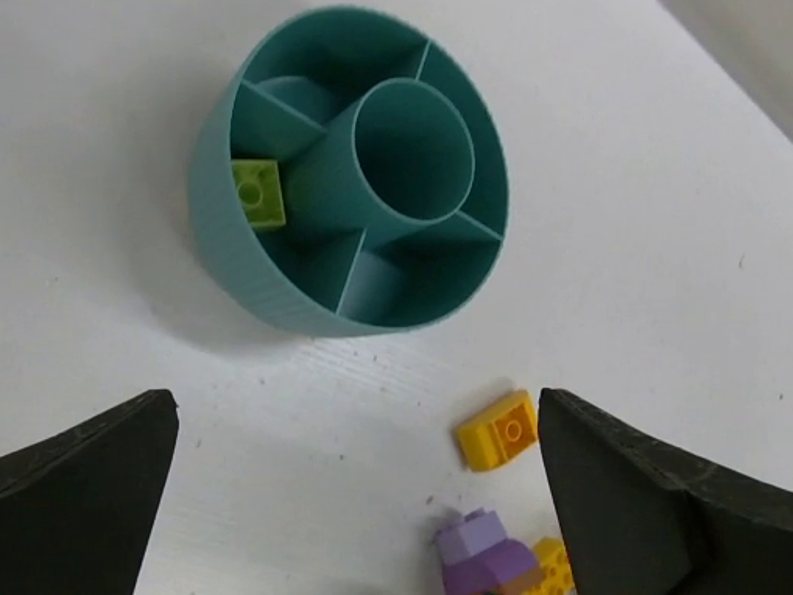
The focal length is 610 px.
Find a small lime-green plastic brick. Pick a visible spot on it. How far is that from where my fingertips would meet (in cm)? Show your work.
Where the fingertips would meet: pixel (352, 402), depth ≈ 14.9 cm
Small lime-green plastic brick: pixel (256, 178), depth ≈ 29.2 cm
Forward = object depth - fingertip depth = 29.2 - 14.9 = 14.3 cm
Right of the fingertips ≈ -5.2 cm
Down from the fingertips ≈ -9.2 cm
Total distance = √(forward² + right² + down²) = √(14.3² + (-5.2)² + (-9.2)²) = 17.8 cm
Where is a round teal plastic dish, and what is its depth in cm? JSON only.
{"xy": [377, 131], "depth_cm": 29.3}
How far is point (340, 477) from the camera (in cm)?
35.9
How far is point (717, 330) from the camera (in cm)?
57.3
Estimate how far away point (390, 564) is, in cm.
37.3
